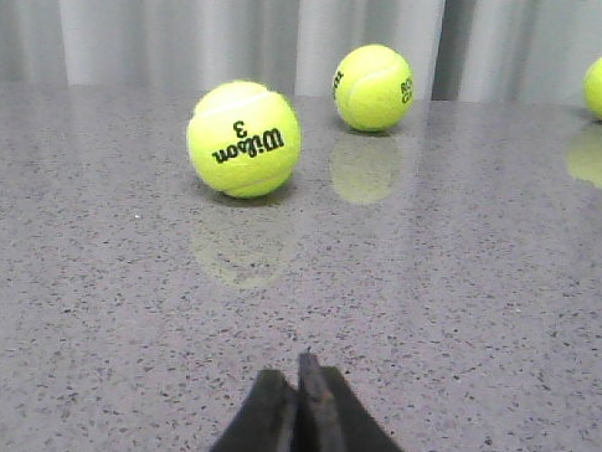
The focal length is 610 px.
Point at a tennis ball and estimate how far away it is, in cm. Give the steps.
Location: (242, 131)
Edges: (188, 139), (299, 139)
Size in pixels = 299 - 188 = 111 px
Actual size ≈ 6.4 cm
Distance = focal length * actual size / size in pixels = 610 * 6.4 / 111 = 35.2 cm
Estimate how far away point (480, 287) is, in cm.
29.1
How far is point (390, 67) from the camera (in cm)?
46.3
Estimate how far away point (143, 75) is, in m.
0.625
